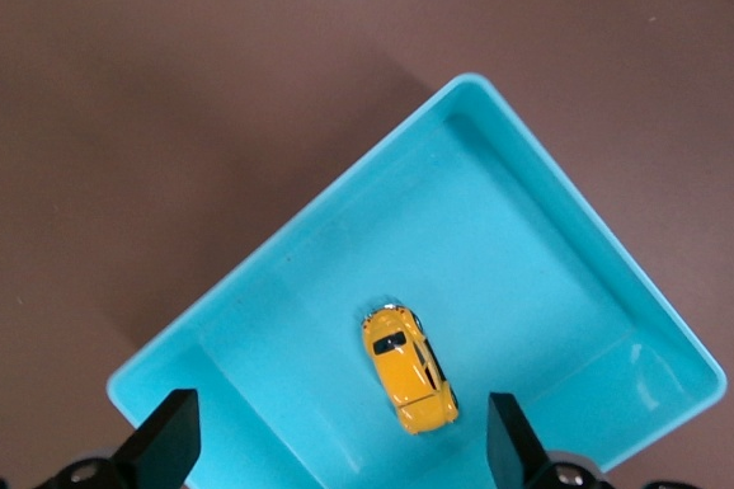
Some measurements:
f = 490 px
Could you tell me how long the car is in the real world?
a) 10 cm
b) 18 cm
a) 10 cm
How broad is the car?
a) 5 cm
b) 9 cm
a) 5 cm
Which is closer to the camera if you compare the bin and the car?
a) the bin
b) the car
a) the bin
